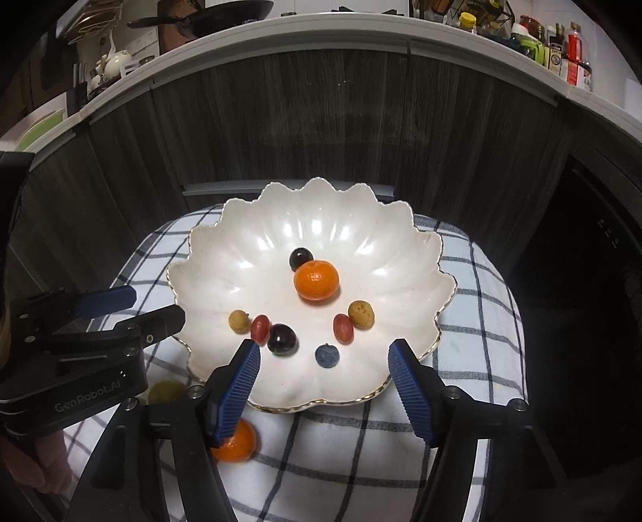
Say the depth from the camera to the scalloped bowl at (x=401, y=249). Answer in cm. About 27.7 centimetres
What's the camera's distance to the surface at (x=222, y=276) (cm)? About 28.1 centimetres
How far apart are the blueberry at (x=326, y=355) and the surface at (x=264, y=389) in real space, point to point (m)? About 0.063 metres
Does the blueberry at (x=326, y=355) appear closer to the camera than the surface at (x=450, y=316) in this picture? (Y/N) Y
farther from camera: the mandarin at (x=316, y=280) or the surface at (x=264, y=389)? The mandarin at (x=316, y=280)
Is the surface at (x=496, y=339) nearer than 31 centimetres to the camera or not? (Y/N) Y
